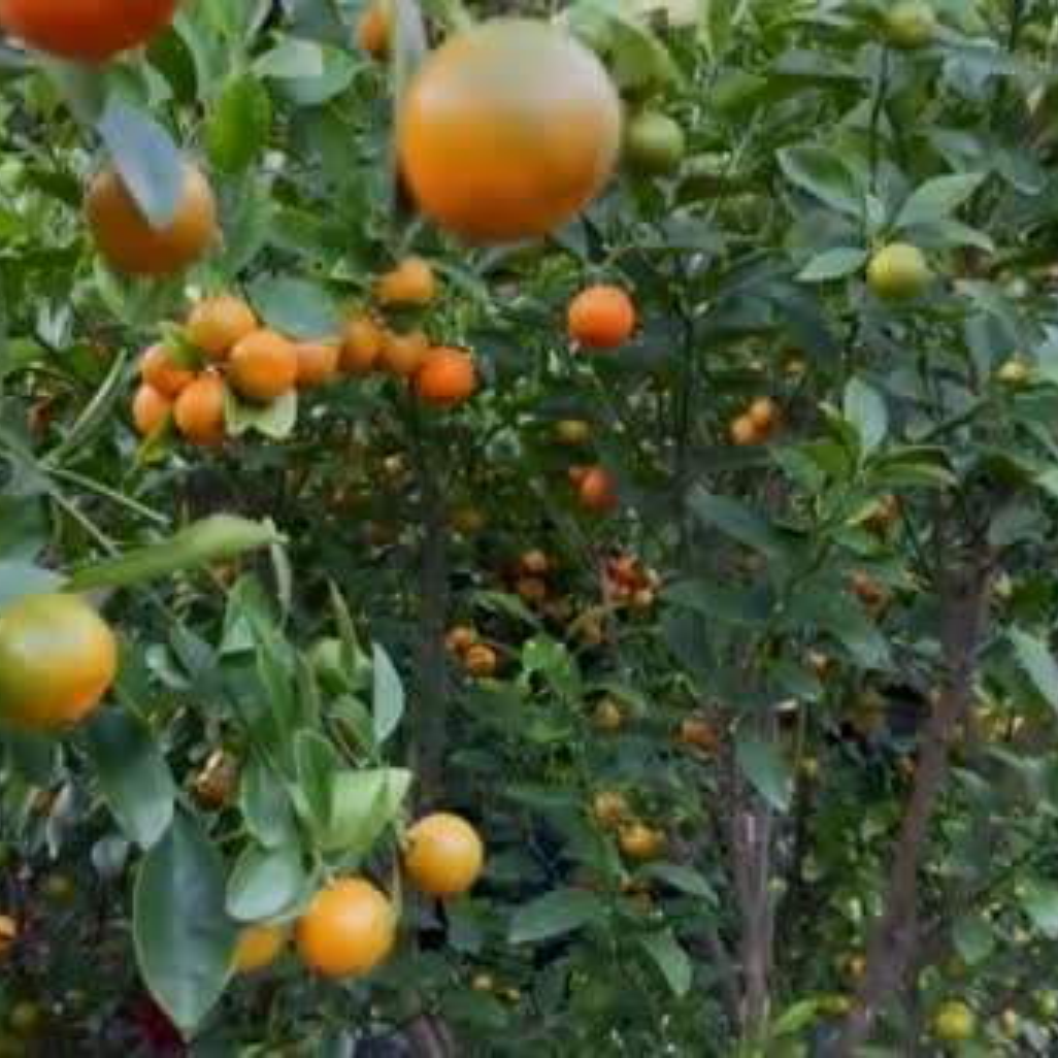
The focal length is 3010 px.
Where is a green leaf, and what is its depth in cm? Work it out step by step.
Position in the image: (184, 926)
Endpoints: (177, 821), (187, 1034)
Apparent span = √((187 − 177)² + (1034 − 821)²) = 213 px
Physical span ≈ 6.0 cm
Distance from the camera = focal length × physical span ÷ apparent span = 3010 × 6.0 ÷ 213 = 84.8 cm
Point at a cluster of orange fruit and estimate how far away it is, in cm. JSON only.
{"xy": [13, 654], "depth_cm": 76.8}
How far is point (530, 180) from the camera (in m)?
0.636
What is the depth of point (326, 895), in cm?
90.0
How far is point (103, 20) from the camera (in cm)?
62.2
